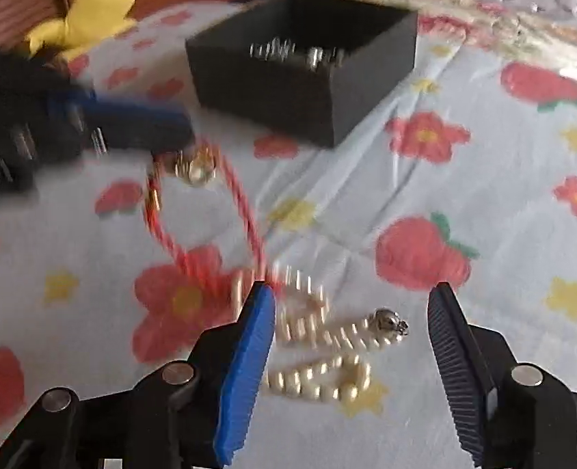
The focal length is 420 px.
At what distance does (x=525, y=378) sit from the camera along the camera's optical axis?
6.9 centimetres

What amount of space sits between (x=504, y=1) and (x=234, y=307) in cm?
210.0

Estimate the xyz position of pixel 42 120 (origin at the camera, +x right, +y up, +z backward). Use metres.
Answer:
(-0.083, 0.035, -0.119)

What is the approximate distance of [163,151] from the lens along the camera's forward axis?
0.16 metres

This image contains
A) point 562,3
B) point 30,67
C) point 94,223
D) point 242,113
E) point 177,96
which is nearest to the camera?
point 30,67

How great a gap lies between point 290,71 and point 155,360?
6.77 inches

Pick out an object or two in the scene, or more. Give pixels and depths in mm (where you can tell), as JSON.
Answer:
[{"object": "pearl strand", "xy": [352, 336]}, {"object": "red cord", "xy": [243, 218]}, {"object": "yellow cloth", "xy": [92, 16], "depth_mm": 656}]

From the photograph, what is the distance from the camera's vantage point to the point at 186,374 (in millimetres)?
78

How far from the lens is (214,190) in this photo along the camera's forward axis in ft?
0.81

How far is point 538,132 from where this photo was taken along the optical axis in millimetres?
249

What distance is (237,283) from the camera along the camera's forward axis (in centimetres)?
20.0

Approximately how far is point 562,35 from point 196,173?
1215 mm

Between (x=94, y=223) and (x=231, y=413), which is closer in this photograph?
(x=231, y=413)

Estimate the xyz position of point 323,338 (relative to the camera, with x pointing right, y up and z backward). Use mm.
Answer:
(14, -45, -177)

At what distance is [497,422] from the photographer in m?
0.06

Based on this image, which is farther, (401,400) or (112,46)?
(112,46)

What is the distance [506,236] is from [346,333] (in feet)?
0.33

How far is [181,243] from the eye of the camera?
0.735ft
